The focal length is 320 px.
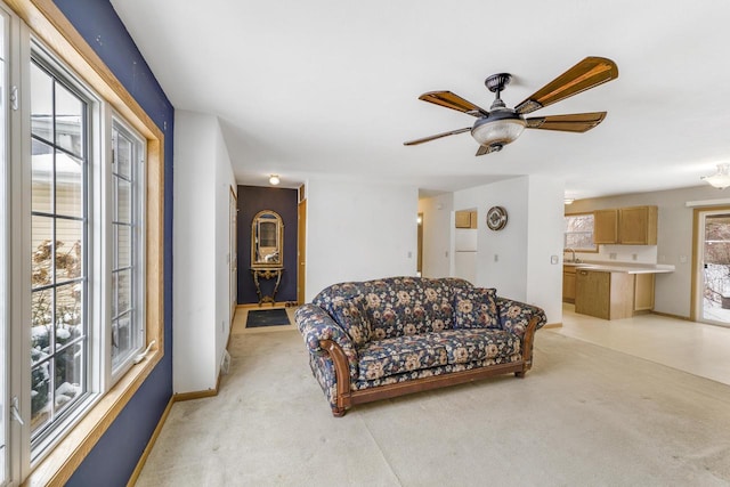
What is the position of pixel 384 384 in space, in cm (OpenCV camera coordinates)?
(15, 109, 244)

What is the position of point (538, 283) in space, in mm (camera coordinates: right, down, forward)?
(2581, 592, 4723)

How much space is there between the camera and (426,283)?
3367 millimetres

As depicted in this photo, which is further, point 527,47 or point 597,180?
point 597,180

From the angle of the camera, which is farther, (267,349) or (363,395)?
(267,349)

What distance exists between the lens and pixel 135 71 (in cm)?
169

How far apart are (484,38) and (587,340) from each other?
4251mm

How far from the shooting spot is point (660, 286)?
5820 mm

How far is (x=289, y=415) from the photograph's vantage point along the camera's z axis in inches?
92.5

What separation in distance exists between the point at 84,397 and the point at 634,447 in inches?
121

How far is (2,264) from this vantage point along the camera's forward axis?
90 cm

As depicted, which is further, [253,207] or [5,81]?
[253,207]

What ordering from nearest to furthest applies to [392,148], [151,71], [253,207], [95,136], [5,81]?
1. [5,81]
2. [95,136]
3. [151,71]
4. [392,148]
5. [253,207]

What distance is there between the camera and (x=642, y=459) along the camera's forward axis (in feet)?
6.26

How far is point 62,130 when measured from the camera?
127 cm

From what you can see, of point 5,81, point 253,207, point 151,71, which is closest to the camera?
point 5,81

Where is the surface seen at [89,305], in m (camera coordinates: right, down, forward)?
(-1.27, 0.28, 1.47)

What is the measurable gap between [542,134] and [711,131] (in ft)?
4.46

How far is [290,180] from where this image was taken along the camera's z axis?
5.35m

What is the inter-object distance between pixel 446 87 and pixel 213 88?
1521 millimetres

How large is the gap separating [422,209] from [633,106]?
17.8 ft

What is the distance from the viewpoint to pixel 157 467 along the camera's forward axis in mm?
1795

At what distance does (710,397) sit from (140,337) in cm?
445
